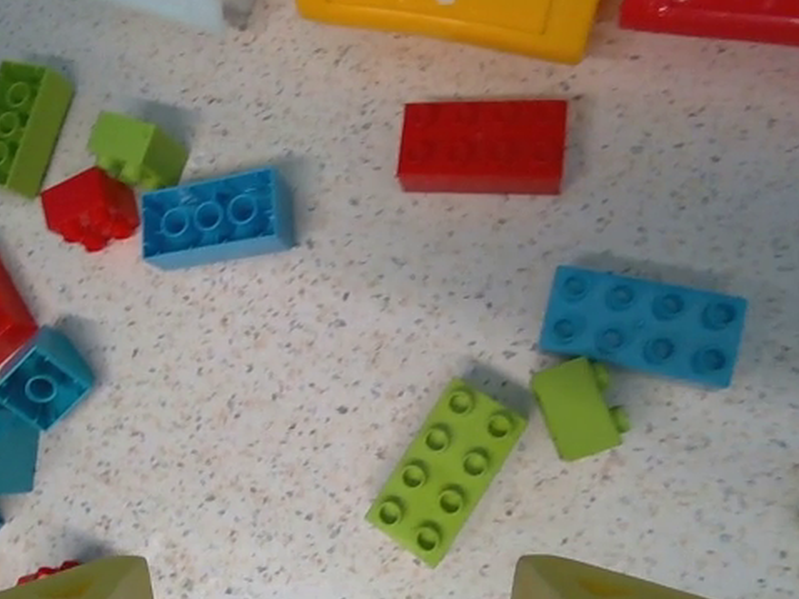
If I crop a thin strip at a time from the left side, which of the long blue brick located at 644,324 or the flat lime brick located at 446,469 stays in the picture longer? the long blue brick
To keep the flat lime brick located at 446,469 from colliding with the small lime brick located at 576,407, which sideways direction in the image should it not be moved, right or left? right
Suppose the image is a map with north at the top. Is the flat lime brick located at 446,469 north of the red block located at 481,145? no
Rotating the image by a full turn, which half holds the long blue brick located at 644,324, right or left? right
